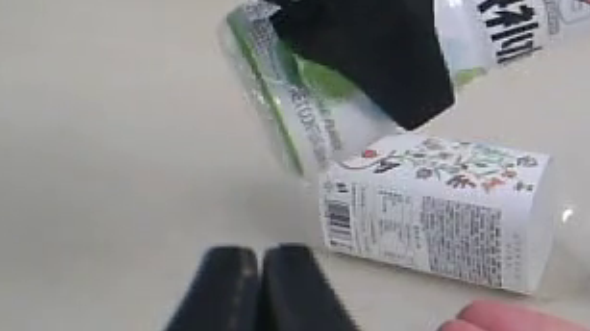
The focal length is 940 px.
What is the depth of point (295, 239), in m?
0.552
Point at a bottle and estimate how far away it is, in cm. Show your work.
Pixel: (485, 214)
Edges: (479, 283), (505, 149)
Span in the image = √((505 − 479)² + (283 − 149)²) = 136 px
Real span ≈ 6.9 cm
Depth = focal length × real span / span in the image = 940 × 6.9 / 136 = 47.7 cm
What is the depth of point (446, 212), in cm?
47.3
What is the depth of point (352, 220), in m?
0.503
